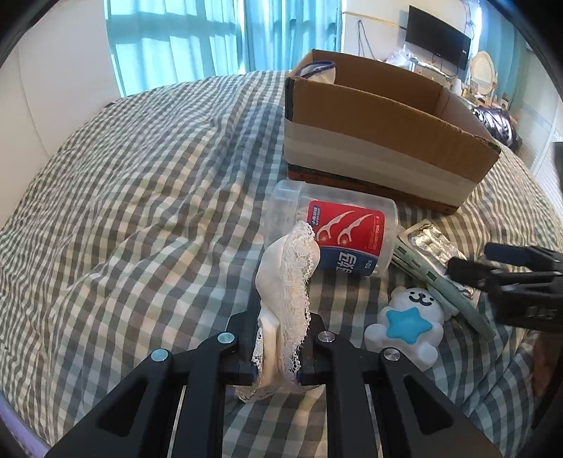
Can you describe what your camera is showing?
My gripper is over a bed with a wavy-striped cover, holding something white and crumpled, with an open box, a clear container with a red label, a white toy-like object with a blue star and a few other things nearby, and another gripper at the right edge.
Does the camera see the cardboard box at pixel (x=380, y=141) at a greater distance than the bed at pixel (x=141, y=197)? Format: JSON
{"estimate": false}
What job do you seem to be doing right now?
I seem to be picking up items from the bed, perhaps to put them in the box.
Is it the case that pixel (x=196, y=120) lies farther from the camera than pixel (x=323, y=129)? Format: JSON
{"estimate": true}
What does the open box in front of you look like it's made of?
Cardboard.
